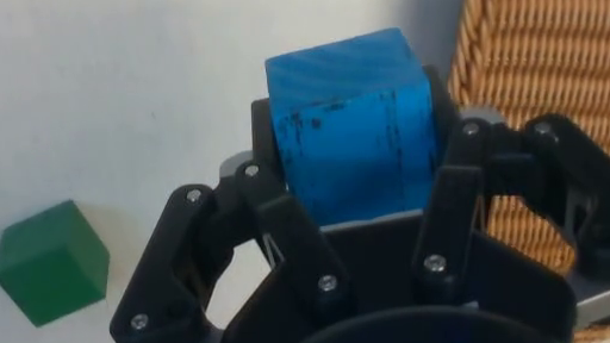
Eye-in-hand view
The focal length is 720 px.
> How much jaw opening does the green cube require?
6.9cm.
